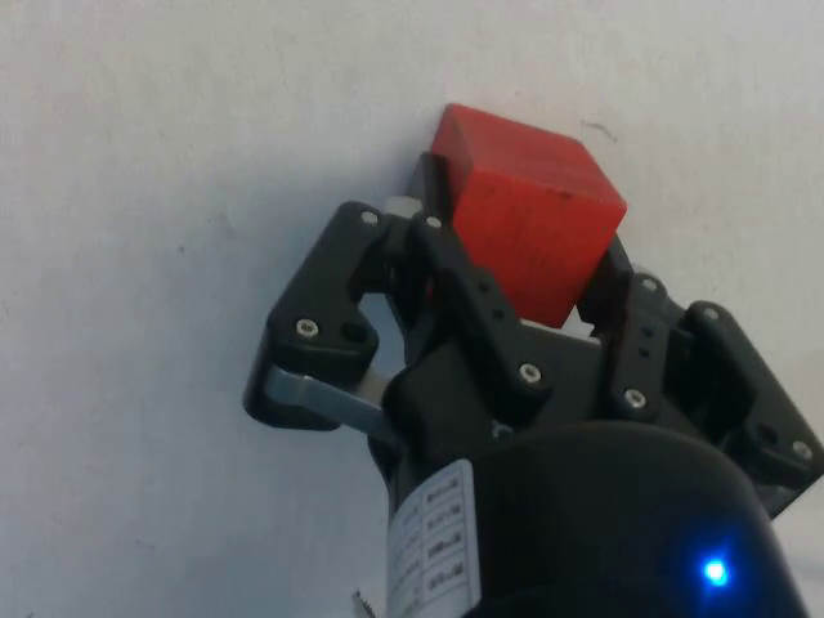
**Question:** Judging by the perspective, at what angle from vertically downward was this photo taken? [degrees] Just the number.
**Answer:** 37

